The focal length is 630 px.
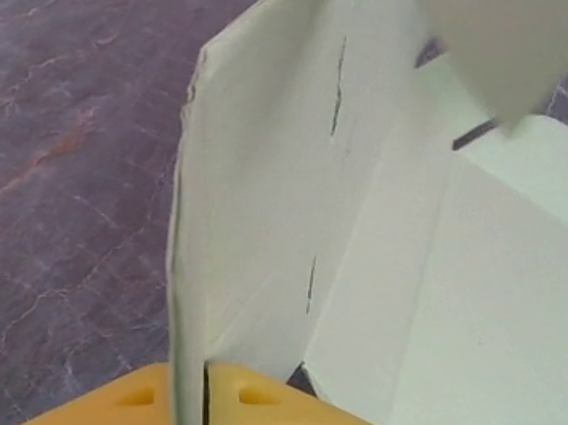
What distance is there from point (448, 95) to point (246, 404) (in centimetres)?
24.9

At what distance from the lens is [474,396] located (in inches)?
9.14

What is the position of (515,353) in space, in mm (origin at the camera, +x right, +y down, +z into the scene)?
(82, 50, 245)

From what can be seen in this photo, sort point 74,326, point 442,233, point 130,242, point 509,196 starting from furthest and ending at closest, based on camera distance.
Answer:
point 509,196 → point 442,233 → point 130,242 → point 74,326

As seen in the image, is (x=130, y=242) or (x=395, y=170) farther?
(x=395, y=170)

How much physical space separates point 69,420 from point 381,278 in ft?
0.609

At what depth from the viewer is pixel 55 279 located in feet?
0.742

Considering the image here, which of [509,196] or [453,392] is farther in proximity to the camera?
[509,196]

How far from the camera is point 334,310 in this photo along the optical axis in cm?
23.6

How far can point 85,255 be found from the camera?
23.4cm

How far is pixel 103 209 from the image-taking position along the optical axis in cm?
24.7

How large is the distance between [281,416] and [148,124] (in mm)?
217

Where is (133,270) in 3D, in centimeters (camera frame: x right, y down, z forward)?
(-5.7, 2.2, 23.6)

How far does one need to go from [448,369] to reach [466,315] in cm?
2.4

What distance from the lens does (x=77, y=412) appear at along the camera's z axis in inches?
2.92

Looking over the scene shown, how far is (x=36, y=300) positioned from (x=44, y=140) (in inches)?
2.96

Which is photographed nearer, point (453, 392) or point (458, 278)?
point (453, 392)

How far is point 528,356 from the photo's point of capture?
0.246 meters

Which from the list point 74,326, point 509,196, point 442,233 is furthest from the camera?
point 509,196

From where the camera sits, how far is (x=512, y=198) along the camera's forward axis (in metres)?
0.286

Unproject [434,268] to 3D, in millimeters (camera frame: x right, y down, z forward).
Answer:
(56, 21, 256)

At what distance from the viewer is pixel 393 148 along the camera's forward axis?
27.7 centimetres

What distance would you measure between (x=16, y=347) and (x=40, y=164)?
0.260 ft
